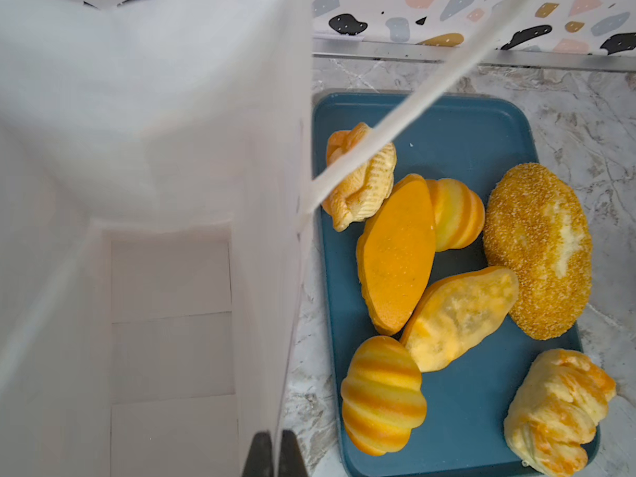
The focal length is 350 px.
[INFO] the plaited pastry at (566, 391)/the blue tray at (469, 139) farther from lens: the blue tray
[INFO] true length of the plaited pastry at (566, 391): 0.111 meters
